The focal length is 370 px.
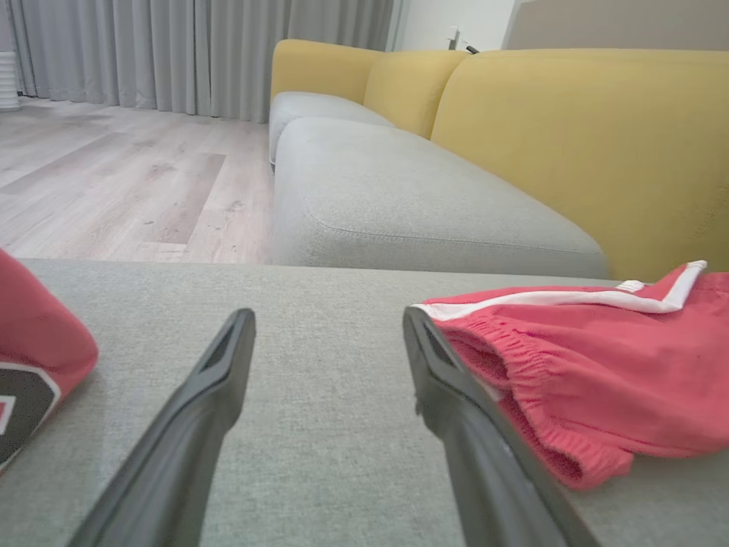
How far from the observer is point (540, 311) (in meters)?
0.25

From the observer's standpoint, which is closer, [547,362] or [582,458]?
[582,458]

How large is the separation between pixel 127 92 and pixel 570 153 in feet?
11.13

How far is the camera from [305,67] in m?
2.56

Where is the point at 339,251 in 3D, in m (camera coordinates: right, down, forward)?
(-0.038, -0.031, 0.548)

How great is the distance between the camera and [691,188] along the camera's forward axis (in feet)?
2.05

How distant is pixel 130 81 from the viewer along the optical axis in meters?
2.88

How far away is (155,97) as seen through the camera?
2.98m

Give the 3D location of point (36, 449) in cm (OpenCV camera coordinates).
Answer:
(-13.8, 7.4, 13.7)

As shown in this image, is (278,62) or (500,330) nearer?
(500,330)

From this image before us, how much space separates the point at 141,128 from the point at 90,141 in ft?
1.58

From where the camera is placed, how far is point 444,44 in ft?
7.15

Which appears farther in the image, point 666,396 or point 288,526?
point 666,396

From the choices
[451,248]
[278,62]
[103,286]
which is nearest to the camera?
[103,286]

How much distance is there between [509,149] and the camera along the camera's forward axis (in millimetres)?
1062

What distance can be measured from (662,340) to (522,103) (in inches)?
38.24

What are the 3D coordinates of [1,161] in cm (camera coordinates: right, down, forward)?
(-154.6, -48.6, 141.2)

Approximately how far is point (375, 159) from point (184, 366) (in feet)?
2.39

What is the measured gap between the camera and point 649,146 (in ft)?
2.27

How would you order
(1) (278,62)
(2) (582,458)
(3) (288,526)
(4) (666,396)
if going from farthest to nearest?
(1) (278,62) > (4) (666,396) > (2) (582,458) > (3) (288,526)

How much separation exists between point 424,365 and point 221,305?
20.5 centimetres

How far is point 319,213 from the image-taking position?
0.58 meters

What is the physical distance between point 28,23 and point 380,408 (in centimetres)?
397.0
